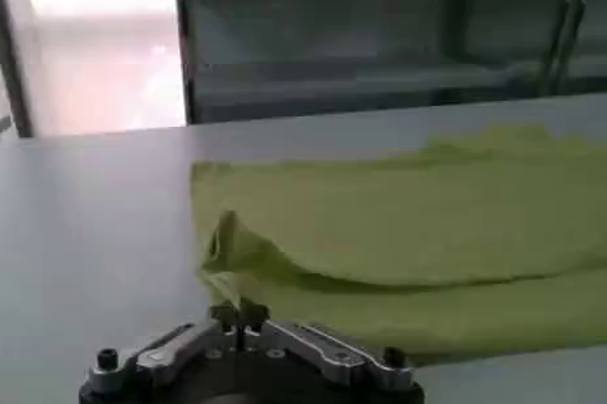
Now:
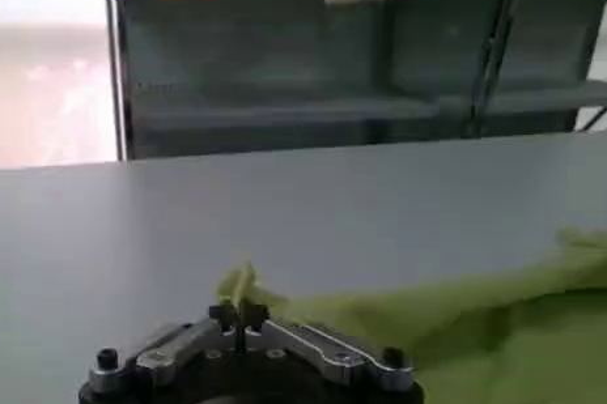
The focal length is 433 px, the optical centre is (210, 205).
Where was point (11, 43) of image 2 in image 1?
[93, 32]
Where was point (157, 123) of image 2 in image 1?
[218, 98]
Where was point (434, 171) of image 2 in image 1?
[453, 131]
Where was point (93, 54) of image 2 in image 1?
[165, 39]
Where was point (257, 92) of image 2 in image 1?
[317, 67]
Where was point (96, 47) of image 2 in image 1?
[167, 33]
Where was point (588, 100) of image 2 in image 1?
out of view
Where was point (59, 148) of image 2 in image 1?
[135, 125]
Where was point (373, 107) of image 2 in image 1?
[434, 78]
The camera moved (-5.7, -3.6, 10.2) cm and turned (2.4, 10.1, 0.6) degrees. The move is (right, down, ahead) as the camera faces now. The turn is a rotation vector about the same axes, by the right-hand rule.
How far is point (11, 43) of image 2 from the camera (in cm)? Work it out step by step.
Same point in image 1: (93, 32)
Lens distortion: small
Corrected for the turn = (93, 32) rotated by (-2.4, -10.1, -0.6) degrees = (7, 44)
Parallax in x = 7 - 11 = -4 px, too small to triangulate
Depth ≈ 146.5 cm
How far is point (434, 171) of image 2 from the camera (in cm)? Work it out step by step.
Same point in image 1: (453, 131)
Lens distortion: small
Corrected for the turn = (453, 131) rotated by (-2.4, -10.1, -0.6) degrees = (359, 153)
Parallax in x = 359 - 434 = -75 px
Pixels from centre = 359 - 210 = 149 px
Depth = (focal length * move right - pixels from centre * move ahead) / parallax = (433 * (-5.7) - 149 * 10.2) / (-75) = (-2468.1 - 1519.8) / (-75) = -3987.9 / (-75) = 53.2 cm
